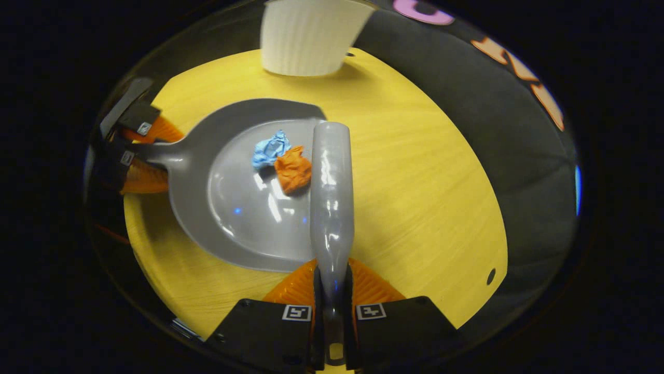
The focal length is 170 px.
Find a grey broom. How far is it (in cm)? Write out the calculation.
Location: (332, 192)
Opposite edges: (311, 243), (352, 243)
Size in pixels = 352 − 311 = 41 px
Actual size ≈ 2.9 cm
Distance from the camera = focal length × actual size ÷ size in pixels = 170 × 2.9 ÷ 41 = 12.0 cm
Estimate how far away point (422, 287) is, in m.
0.182
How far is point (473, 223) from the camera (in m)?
0.236
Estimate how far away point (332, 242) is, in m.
0.106
